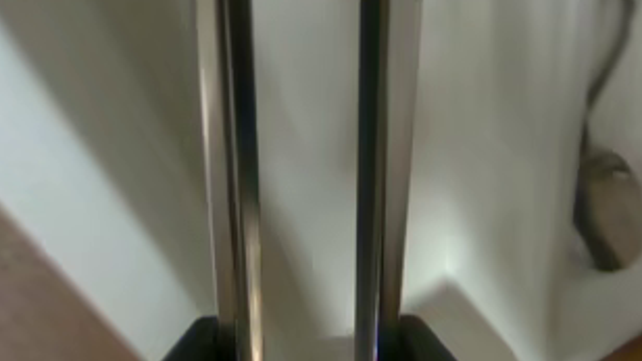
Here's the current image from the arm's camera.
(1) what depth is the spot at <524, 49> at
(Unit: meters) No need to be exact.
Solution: Roughly 0.20 metres
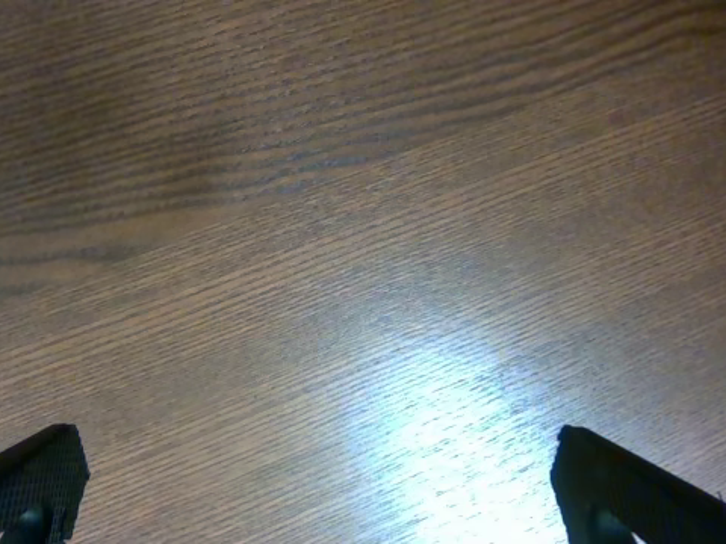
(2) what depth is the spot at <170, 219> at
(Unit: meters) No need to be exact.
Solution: Roughly 0.17 metres
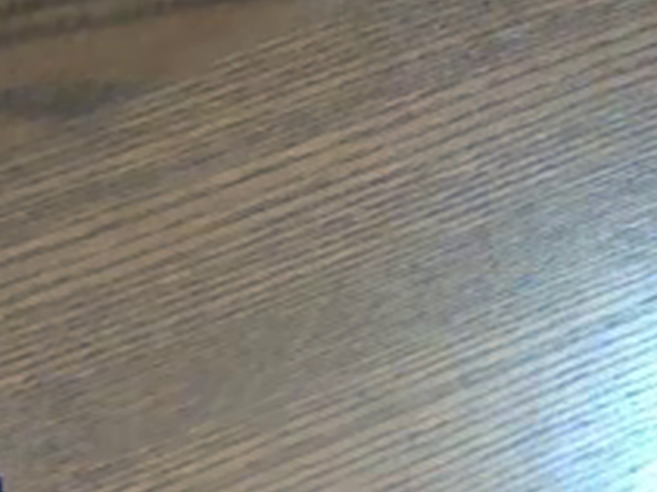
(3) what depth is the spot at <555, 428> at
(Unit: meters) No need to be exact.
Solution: Roughly 0.20 metres
